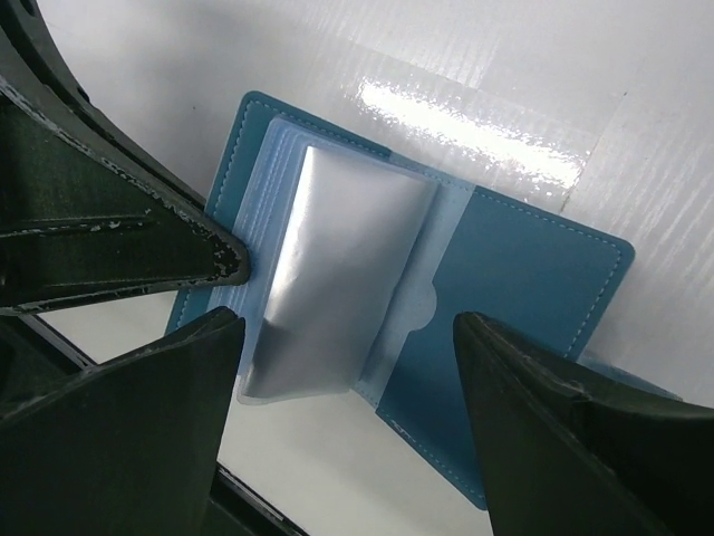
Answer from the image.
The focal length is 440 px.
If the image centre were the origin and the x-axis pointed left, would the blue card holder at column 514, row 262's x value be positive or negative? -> negative
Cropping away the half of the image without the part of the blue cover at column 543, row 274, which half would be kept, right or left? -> right
